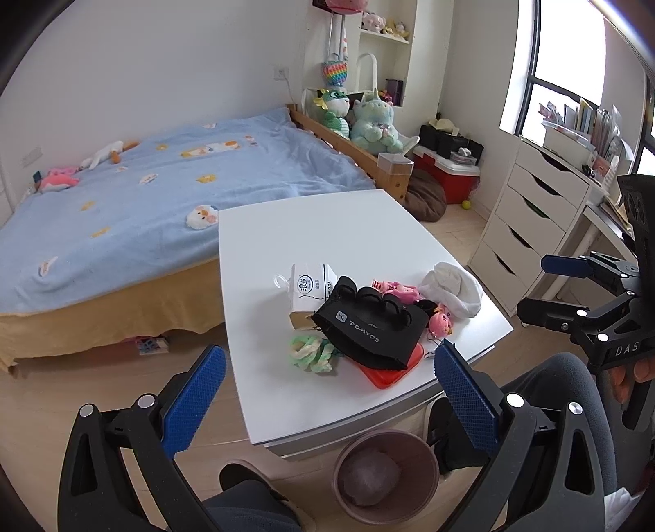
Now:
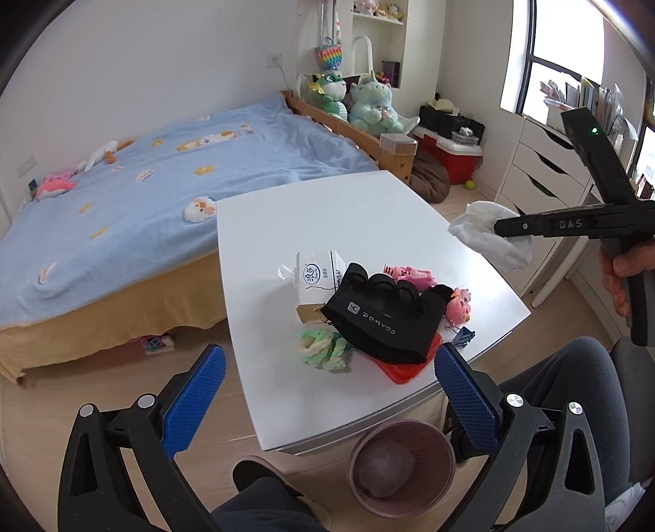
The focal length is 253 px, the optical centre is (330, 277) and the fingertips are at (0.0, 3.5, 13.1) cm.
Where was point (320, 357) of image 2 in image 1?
[309, 360]
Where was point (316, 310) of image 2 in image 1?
[307, 317]
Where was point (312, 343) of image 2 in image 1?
[302, 347]
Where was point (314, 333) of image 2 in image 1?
[304, 338]
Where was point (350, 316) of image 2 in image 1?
[337, 324]
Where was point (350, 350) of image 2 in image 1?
[337, 355]
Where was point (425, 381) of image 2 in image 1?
[409, 386]
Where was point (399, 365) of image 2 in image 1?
[382, 371]
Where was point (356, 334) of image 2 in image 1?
[343, 341]
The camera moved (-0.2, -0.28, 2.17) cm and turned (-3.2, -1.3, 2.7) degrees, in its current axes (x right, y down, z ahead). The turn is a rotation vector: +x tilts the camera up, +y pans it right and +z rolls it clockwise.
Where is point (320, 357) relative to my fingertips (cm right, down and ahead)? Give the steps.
In image 1: (309, 360)
Lens distortion: too large to triangulate
Depth ~ 20.5 cm
Right of the camera ~ -0.8 cm
Down from the camera ~ 6.8 cm
Offset = (right, down, depth) - fingertips = (-0.8, 6.8, 20.5) - (0.0, 3.5, 13.1) = (-0.8, 3.3, 7.4) cm
Is that point where the fingertips would close? no
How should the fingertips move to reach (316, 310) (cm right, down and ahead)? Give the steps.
In image 1: (307, 317)
Lens distortion: small
Corrected for the turn = (307, 317) rotated by (3.2, 1.3, -2.7) degrees = (314, 303)
Parallax in y = 303 - 310 = -7 px, too small to triangulate
Depth ~ 22.8 cm
Right of the camera = (x - centre x) * depth / focal length = (316 - 330) * 22.8 / 253 = -1.3 cm
Down from the camera = (y - centre y) * depth / focal length = (310 - 277) * 22.8 / 253 = 3.0 cm
Offset = (right, down, depth) - fingertips = (-1.3, 3.0, 22.8) - (0.0, 3.5, 13.1) = (-1.3, -0.5, 9.7) cm
Is that point where the fingertips would close? no
